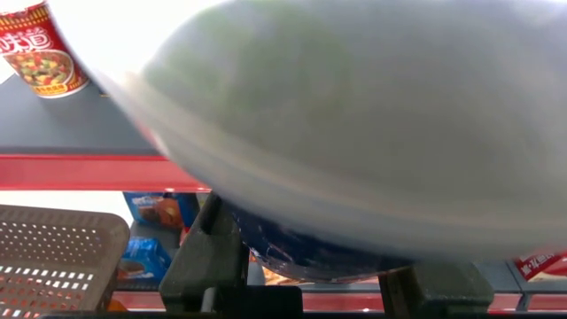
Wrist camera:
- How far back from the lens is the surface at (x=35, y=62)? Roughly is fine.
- around 316 mm
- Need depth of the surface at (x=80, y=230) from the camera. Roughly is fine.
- around 298 mm
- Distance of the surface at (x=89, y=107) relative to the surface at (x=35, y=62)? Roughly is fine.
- around 66 mm
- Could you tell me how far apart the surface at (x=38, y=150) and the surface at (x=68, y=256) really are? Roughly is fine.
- around 118 mm
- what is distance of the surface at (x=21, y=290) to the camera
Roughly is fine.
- around 323 mm
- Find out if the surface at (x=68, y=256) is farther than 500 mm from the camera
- nope
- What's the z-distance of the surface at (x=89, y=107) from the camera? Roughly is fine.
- around 338 mm
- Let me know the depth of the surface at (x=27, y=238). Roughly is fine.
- around 314 mm
